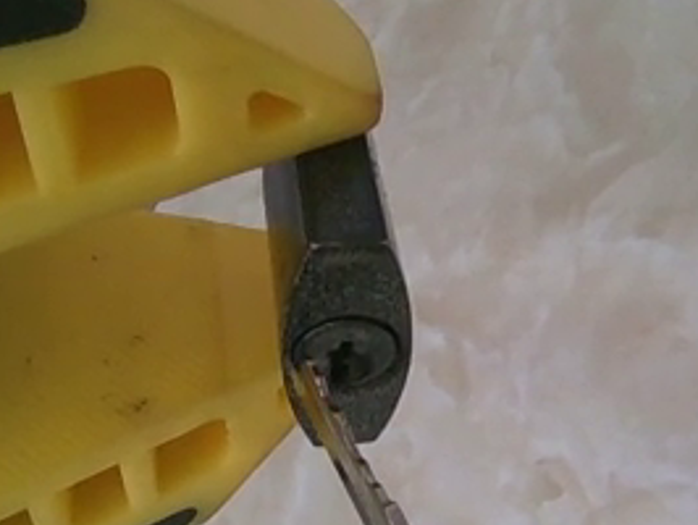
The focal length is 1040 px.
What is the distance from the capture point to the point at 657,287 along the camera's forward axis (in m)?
0.286

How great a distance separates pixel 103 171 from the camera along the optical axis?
3.67 inches

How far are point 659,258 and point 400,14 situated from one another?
0.222 meters

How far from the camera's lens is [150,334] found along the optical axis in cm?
12.9

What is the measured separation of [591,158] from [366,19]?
196mm

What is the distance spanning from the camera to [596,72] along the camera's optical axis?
344 mm

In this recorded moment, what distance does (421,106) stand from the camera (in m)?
0.425

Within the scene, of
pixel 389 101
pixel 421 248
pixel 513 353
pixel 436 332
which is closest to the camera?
pixel 513 353

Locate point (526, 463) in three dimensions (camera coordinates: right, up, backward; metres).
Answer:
(0.052, -0.059, -0.298)

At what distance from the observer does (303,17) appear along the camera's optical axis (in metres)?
0.101

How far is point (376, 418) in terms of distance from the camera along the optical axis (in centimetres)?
11.4

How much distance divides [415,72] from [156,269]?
31.8 centimetres

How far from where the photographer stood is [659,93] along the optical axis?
0.316 metres

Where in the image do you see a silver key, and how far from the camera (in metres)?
(384, 518), 0.095 metres

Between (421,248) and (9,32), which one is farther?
(421,248)

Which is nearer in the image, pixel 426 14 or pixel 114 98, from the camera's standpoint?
pixel 114 98

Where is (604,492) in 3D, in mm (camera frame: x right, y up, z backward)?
(69, -62, -272)

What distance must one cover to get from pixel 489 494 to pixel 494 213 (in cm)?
10.1
